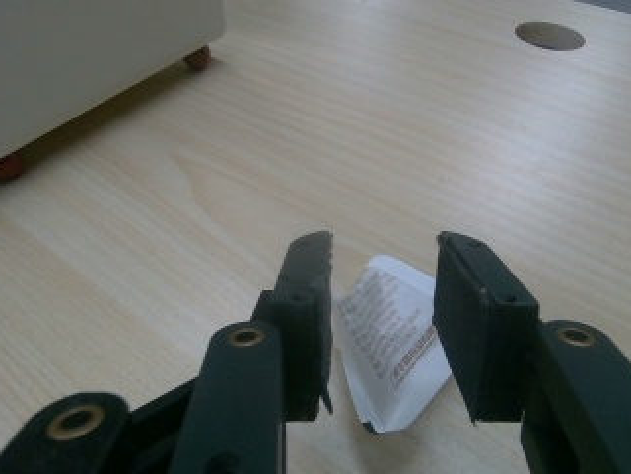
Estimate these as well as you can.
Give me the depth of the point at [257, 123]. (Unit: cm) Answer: 23.1
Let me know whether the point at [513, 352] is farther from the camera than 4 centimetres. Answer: Yep
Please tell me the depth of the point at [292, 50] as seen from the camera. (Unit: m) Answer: 0.285
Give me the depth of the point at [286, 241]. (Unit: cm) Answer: 17.6
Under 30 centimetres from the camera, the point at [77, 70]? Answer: Yep
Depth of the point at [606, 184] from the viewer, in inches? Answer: 7.7
